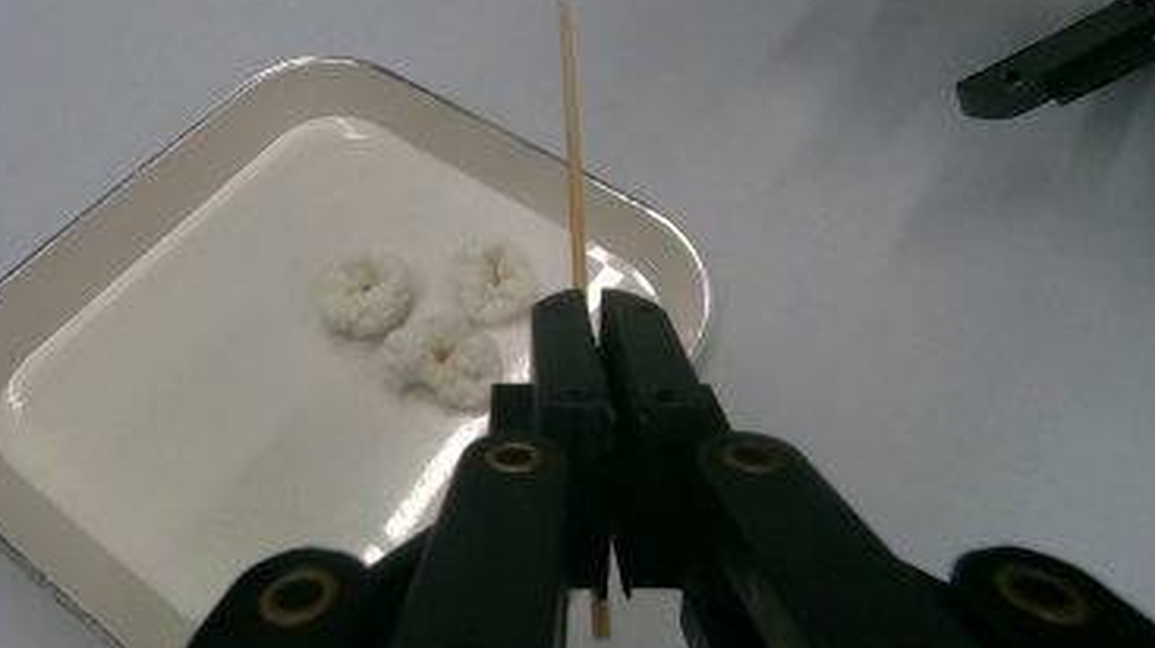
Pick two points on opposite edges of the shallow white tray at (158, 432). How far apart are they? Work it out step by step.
True size ~ 15.2 cm
Edge pixels: (21, 558), (529, 146)
Size in the image = sqrt((529 - 21)**2 + (558 - 146)**2) = 654 px
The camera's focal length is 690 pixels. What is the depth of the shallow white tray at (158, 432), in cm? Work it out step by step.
Depth = focal length * true size / size in the image = 690 * 15.2 / 654 = 16.0 cm
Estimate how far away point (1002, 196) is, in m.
0.214
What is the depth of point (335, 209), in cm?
20.1
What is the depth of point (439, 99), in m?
0.200
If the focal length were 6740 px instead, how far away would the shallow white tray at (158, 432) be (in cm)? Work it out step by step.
Depth = focal length * true size / size in the image = 6740 * 15.2 / 654 = 156.6 cm
